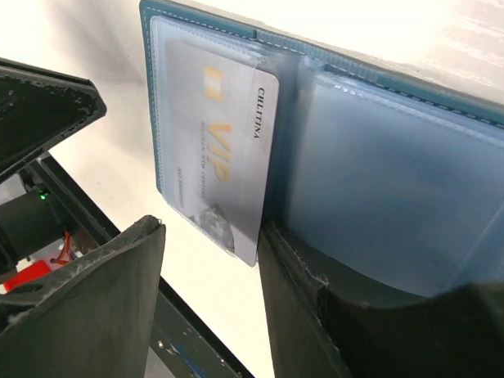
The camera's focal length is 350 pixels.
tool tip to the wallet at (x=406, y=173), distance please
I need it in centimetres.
8 cm
